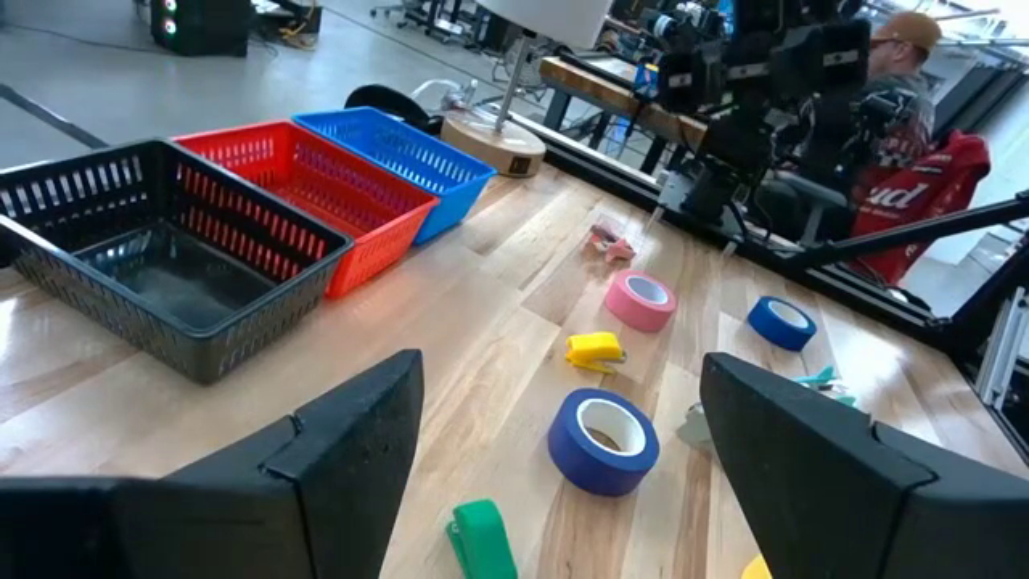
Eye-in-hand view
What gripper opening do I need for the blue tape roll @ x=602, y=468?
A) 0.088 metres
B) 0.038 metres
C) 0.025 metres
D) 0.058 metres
D
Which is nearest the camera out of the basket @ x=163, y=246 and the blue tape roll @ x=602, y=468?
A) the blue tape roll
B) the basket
A
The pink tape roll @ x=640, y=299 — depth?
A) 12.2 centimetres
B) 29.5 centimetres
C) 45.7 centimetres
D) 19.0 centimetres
C
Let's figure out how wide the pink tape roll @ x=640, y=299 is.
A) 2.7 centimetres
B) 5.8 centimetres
B
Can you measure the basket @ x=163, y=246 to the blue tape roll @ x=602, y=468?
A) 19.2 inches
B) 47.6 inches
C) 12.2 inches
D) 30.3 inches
C
